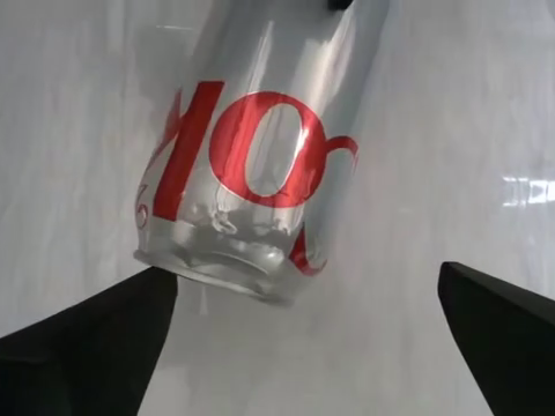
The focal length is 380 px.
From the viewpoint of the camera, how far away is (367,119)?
0.582 ft

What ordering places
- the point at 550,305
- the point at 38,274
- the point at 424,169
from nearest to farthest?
the point at 550,305
the point at 38,274
the point at 424,169

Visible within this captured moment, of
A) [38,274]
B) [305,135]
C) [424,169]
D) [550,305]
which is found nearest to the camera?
[550,305]

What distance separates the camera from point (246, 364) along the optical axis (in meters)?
0.153

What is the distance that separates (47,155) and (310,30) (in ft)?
0.401

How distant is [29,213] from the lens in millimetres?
151

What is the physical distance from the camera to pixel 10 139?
155mm

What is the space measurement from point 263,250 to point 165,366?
0.284ft

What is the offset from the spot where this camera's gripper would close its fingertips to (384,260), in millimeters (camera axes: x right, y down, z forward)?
(40, 3, 58)

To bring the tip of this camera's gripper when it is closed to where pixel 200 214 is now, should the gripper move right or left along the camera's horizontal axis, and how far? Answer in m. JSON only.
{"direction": "left", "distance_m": 0.027}

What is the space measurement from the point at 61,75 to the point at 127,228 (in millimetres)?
74

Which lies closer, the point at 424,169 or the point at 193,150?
the point at 193,150

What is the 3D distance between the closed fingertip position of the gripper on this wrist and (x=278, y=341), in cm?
6.0

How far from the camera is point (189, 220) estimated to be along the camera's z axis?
9.4 centimetres

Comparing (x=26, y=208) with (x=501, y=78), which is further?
(x=501, y=78)

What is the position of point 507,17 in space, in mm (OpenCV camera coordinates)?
(120, -99, 196)

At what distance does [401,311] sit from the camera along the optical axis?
16.5 cm

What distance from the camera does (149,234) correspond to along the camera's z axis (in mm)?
98

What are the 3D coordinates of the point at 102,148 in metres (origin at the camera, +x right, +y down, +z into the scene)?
(-0.076, -0.026, 0.159)

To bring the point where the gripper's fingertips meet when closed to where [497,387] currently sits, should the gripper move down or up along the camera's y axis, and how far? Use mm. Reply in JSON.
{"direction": "down", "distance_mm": 20}

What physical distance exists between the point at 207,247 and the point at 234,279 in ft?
0.036

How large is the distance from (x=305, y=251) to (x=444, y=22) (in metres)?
0.159

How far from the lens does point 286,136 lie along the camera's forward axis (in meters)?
0.098

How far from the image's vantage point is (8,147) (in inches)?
6.08

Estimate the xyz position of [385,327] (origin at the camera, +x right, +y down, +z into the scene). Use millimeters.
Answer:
(47, 52, 163)

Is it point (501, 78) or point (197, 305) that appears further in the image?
point (501, 78)
